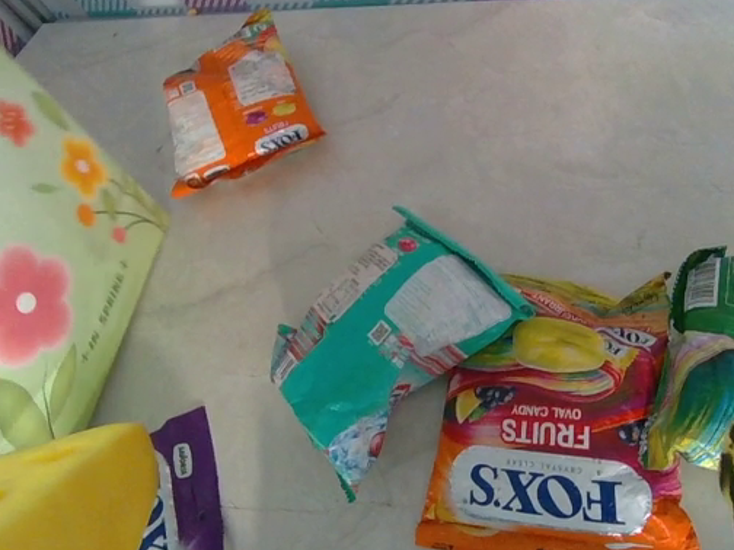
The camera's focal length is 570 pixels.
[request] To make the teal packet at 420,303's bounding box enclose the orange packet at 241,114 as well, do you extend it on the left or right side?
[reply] left
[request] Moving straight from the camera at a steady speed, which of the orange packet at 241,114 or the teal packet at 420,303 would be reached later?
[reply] the orange packet
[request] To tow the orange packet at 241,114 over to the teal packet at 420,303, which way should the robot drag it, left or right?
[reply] right
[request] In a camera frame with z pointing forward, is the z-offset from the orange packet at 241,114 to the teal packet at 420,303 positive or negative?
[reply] negative
